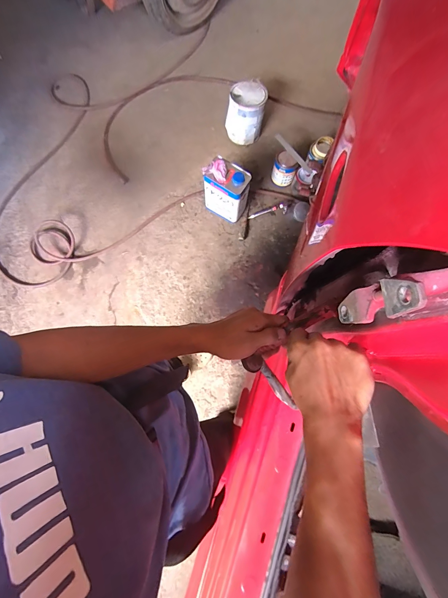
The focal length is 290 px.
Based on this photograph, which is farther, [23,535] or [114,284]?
[114,284]

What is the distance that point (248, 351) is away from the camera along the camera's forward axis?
350mm

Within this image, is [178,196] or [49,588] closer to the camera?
[49,588]

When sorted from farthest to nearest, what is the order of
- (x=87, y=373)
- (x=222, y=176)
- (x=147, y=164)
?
1. (x=147, y=164)
2. (x=222, y=176)
3. (x=87, y=373)

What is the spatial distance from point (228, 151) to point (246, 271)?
677mm

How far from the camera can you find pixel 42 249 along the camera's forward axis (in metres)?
1.385

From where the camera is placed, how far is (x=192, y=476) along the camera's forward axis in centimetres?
42.7

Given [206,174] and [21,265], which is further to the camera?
[21,265]

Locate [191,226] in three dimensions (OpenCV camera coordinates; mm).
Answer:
(-160, -351, 1408)

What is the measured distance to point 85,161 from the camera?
1.461m

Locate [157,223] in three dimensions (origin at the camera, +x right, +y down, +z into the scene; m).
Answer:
(-0.324, -0.369, 1.407)

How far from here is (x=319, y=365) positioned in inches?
10.54

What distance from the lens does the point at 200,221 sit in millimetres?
1411

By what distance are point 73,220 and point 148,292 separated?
1.667 ft

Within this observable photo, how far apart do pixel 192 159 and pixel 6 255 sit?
102.4cm

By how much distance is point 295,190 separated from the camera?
1.426 metres

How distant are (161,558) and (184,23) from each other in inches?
88.18

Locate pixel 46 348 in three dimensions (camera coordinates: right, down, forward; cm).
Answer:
(-19.3, 5.4, 31.4)

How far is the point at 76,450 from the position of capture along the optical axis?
0.847ft

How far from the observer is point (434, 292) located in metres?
0.214

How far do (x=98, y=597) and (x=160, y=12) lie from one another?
2117 millimetres

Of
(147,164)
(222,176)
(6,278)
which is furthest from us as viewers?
(147,164)

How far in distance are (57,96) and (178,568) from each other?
229.0 centimetres
